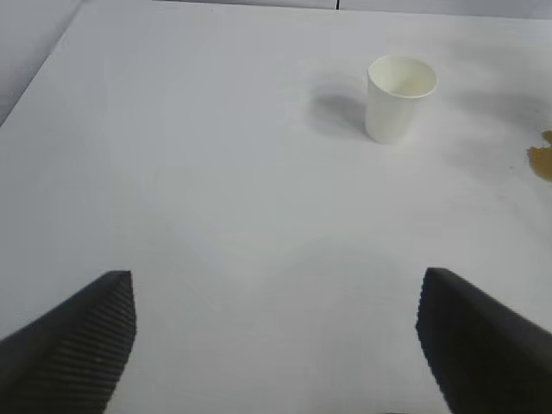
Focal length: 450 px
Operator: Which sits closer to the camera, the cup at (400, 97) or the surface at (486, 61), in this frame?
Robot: cup at (400, 97)
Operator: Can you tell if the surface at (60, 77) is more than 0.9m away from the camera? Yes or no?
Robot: no
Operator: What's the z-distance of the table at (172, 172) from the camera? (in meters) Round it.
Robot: 0.47
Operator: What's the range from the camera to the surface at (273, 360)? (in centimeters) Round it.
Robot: 36
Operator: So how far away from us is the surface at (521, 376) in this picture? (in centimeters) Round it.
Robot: 8
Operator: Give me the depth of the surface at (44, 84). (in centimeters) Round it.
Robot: 56
